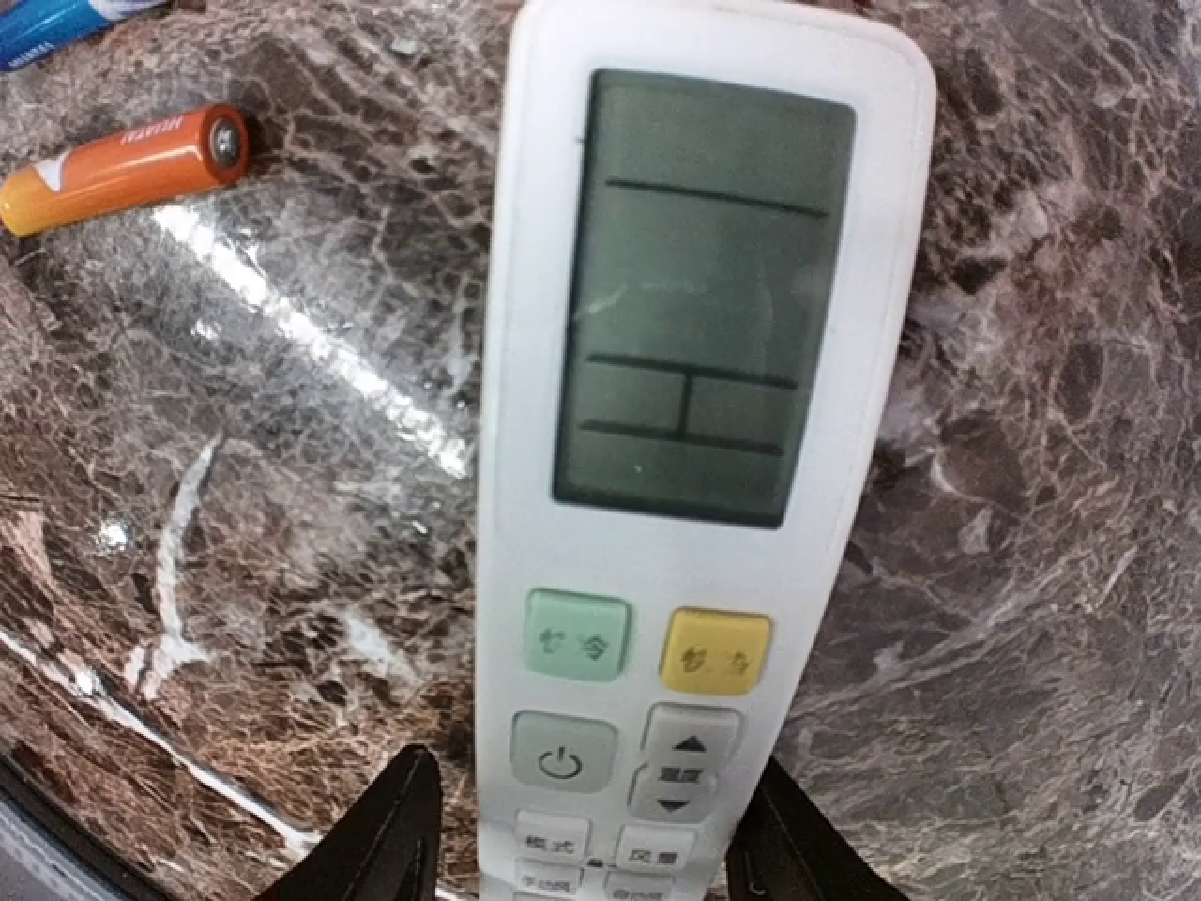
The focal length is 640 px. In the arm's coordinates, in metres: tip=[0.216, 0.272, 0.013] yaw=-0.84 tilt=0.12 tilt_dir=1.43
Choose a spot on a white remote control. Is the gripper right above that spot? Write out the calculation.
White remote control: at (715, 160)
Spot straight below the gripper: (585, 778)
Offset right in the picture: about 0.012 m
Offset up in the picture: about 0.086 m
Picture right, in the arm's axes = (cos(yaw), sin(yaw)) = (cos(-0.84), sin(-0.84)) = (0.667, -0.745)
Picture up, in the arm's axes = (-sin(yaw), cos(yaw)) = (0.745, 0.667)
Move = offset right * picture right + offset up * picture up = 0.012 * (0.667, -0.745) + 0.086 * (0.745, 0.667) = (0.072, 0.048) m
Goal = tip + move = (0.216, 0.272) + (0.072, 0.048) = (0.288, 0.320) m
Distance to move = sqrt(0.072^2 + 0.048^2) = 0.087 m
Lined up (within 0.02 m)? 0.087 >= 0.02, so no
